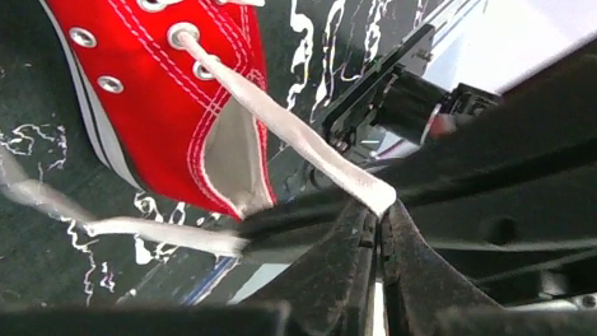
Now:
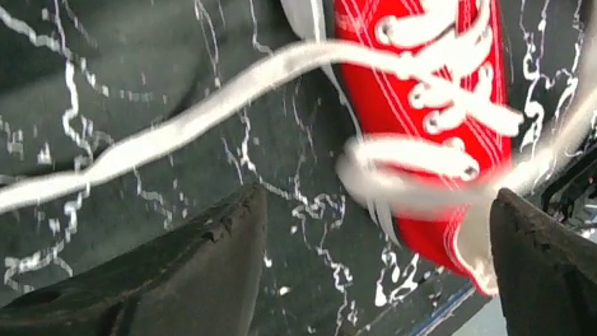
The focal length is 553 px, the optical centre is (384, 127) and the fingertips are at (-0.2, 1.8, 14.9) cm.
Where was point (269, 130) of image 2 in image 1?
out of view
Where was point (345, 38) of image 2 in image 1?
out of view
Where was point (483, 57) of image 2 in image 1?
out of view
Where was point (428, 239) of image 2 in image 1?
[167, 166]
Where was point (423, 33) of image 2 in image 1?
out of view
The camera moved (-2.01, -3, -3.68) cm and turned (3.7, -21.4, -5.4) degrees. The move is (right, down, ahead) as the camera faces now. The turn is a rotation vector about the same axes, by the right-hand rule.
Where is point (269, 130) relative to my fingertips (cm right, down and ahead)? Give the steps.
Same point in image 1: out of view, so can't triangulate
Depth ≈ 23.5 cm
Right of the camera = (x - centre x) · depth / focal length = (269 - 384) · 23.5 / 553 = -4.9 cm
Down from the camera = (y - centre y) · depth / focal length = (130 - 127) · 23.5 / 553 = 0.1 cm
Offset = (right, down, depth) - fingertips = (-4.9, 0.1, 23.5) - (-0.2, 1.8, 14.9) = (-4.7, -1.7, 8.6) cm
Between the fingers? no
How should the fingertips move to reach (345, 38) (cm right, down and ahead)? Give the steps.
Same point in image 1: out of view, so can't triangulate
Depth ≈ 18.7 cm
Right of the camera = (x - centre x) · depth / focal length = (345 - 384) · 18.7 / 553 = -1.3 cm
Down from the camera = (y - centre y) · depth / focal length = (38 - 127) · 18.7 / 553 = -3.0 cm
Offset = (right, down, depth) - fingertips = (-1.3, -3.0, 18.7) - (-0.2, 1.8, 14.9) = (-1.1, -4.8, 3.8) cm
Between the fingers? no
